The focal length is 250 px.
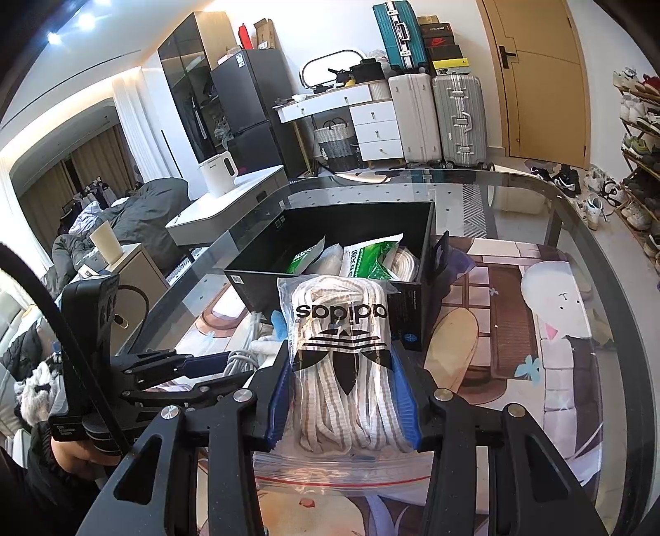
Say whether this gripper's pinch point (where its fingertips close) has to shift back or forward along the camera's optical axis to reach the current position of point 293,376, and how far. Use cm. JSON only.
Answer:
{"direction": "back", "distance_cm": 2.8}

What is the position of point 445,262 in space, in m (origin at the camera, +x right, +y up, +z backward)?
(0.080, 0.018, -0.186)

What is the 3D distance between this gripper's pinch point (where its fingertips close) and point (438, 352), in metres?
0.10

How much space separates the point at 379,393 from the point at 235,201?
116.2 cm

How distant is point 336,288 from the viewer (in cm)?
13.2

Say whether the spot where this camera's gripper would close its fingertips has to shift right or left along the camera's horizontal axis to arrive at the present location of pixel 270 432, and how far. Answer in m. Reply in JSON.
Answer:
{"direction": "left", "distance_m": 0.023}

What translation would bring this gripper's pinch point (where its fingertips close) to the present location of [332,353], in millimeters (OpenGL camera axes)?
(-5, 7, 21)

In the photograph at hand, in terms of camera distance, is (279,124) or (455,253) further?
(279,124)

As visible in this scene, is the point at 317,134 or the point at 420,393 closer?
the point at 420,393

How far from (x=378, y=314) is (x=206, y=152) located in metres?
3.16

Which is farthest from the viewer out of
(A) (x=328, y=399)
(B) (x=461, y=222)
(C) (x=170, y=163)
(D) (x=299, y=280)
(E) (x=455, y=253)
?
(C) (x=170, y=163)

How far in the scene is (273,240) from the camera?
27.8 centimetres

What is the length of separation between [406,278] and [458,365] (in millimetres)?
91

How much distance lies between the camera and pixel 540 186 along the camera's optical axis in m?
0.38

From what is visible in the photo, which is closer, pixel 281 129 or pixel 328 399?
pixel 328 399

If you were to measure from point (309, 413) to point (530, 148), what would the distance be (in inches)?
100.09

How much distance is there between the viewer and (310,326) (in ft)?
0.38

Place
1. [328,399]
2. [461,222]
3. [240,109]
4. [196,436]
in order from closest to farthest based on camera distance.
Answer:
[196,436] → [328,399] → [461,222] → [240,109]

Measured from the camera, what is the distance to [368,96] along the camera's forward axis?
1461mm

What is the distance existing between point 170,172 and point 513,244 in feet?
12.72

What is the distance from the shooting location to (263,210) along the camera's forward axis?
56.9 centimetres

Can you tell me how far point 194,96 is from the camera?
1835 mm

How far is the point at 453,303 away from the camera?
0.732 feet

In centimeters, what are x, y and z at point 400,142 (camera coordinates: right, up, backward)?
(44.0, 108.4, -166.2)

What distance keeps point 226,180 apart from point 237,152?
1.36 m

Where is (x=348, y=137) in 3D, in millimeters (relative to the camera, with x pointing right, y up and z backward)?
(52, 1216, -1832)

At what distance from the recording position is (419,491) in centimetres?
11.4
